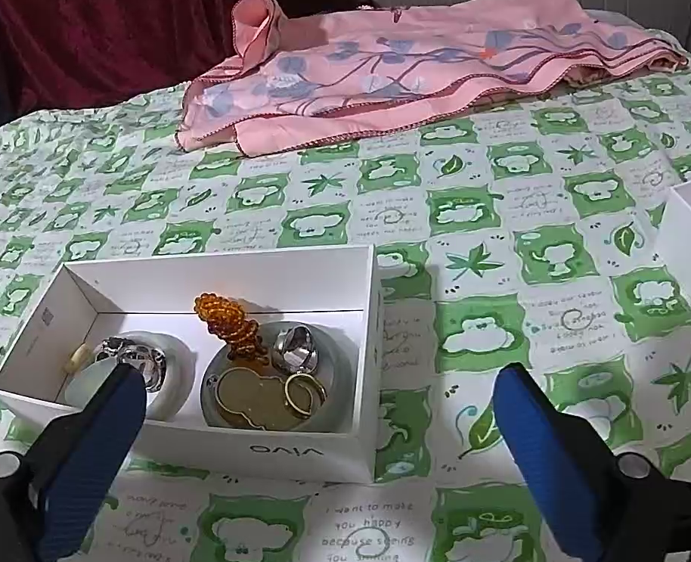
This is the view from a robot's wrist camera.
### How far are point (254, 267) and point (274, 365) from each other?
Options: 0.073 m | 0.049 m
0.049 m

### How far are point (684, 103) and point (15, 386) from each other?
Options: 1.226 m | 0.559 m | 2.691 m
0.559 m

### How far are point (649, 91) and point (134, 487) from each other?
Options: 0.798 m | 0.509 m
0.509 m

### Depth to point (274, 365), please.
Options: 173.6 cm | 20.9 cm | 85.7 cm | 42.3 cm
20.9 cm

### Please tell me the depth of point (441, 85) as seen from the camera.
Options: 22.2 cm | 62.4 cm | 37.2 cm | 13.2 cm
37.2 cm

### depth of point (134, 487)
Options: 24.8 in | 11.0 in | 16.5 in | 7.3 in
7.3 in

